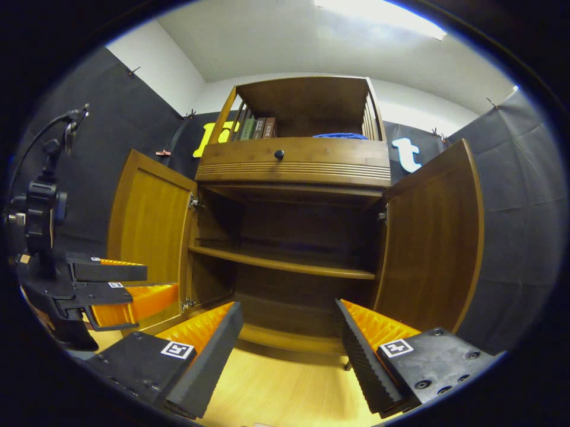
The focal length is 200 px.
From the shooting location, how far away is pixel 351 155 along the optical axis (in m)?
0.448

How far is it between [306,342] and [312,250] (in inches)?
16.22

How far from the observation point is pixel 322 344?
448 mm

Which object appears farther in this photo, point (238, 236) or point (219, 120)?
point (238, 236)

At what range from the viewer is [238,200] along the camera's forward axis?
2.510 feet

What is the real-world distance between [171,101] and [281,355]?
1.920 m

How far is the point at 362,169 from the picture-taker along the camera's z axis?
1.416ft

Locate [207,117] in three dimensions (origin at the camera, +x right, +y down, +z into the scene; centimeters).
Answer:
(-53.4, -75.3, 108.4)

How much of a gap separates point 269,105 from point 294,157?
539 millimetres

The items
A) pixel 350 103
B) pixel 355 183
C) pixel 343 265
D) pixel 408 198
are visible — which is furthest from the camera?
pixel 350 103

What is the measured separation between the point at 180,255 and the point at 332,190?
1.542 ft

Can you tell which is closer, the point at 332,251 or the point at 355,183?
the point at 355,183

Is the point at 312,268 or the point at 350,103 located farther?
the point at 350,103

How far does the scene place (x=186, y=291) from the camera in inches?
19.97

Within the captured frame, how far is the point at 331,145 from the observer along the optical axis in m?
0.466

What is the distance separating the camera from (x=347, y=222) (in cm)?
76.2

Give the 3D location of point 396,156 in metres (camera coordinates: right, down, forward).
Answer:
(0.674, -0.400, 0.970)

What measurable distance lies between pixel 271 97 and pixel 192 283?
924 mm

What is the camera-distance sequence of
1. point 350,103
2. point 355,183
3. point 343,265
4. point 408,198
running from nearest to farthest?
point 408,198, point 355,183, point 343,265, point 350,103

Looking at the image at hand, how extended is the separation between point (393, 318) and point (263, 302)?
25.93 inches

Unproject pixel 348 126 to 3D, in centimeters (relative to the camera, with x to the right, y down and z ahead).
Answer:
(33.0, -52.0, 86.7)

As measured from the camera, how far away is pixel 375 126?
0.549 metres

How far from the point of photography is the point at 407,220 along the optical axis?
0.983 feet
